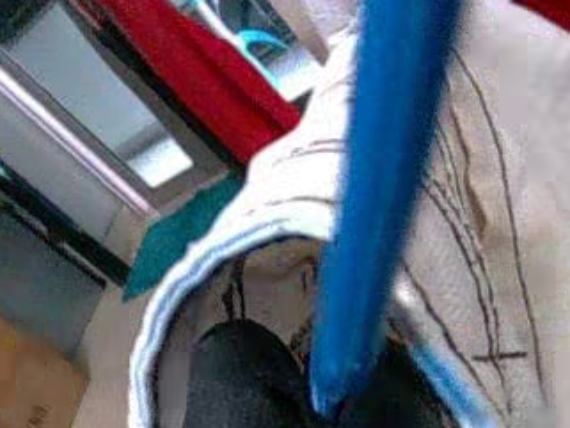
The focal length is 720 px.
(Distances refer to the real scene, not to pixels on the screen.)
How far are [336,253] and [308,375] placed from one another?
0.69 inches

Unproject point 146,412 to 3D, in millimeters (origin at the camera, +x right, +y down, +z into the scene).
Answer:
(-18, 26, 91)

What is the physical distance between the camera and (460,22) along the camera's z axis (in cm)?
6.5

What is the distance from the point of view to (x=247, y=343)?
7.5cm

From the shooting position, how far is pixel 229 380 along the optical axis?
0.07 m

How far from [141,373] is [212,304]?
0.01 metres

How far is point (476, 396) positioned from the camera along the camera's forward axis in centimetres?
7.5

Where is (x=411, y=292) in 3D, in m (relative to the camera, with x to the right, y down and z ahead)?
(0.014, 0.009, 0.083)

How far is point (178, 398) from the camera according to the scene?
89mm

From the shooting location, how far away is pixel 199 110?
0.94 metres

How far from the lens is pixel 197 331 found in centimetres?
8.8

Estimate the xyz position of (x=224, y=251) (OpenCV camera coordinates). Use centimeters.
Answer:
(-0.7, 0.4, 8.2)

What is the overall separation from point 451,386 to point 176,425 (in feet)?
0.12

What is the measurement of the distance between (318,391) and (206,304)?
0.93 inches

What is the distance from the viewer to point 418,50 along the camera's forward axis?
0.210ft

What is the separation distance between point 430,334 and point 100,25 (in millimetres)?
964

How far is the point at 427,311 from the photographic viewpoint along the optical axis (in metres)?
0.08
